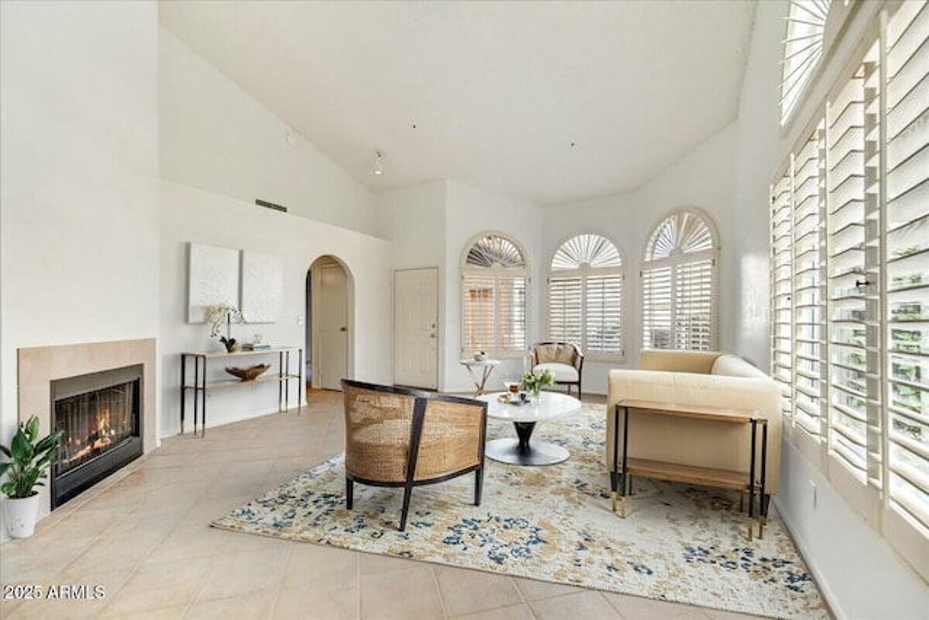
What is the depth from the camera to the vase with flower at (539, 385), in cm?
372.1
